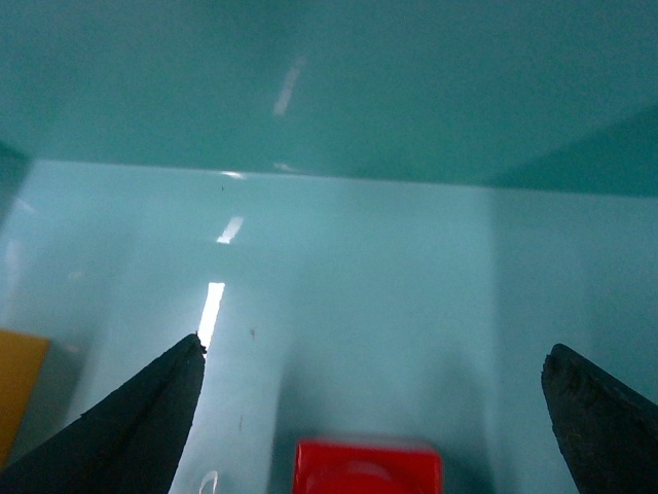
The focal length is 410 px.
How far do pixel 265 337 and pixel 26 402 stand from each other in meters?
0.08

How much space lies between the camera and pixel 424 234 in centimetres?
13.8

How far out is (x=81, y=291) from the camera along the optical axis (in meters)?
0.15

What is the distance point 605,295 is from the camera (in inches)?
4.92

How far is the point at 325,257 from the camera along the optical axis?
0.457 feet

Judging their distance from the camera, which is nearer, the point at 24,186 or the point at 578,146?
the point at 578,146

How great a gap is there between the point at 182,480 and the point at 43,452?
6.8cm

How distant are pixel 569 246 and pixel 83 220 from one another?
0.17 m

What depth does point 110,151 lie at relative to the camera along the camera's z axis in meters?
0.15

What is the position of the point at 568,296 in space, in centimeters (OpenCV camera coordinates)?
(7.2, 1.2, 12.6)

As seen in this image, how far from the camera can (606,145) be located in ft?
0.37

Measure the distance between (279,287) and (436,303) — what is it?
51 millimetres

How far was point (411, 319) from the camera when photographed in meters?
0.13

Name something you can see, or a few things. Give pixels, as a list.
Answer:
- red block (369, 468)

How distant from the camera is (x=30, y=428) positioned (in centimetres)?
13.2

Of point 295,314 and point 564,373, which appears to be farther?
point 295,314

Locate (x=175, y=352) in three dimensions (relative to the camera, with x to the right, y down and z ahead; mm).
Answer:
(-34, 21, 89)

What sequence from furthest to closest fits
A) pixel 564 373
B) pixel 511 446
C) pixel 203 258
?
pixel 203 258, pixel 511 446, pixel 564 373
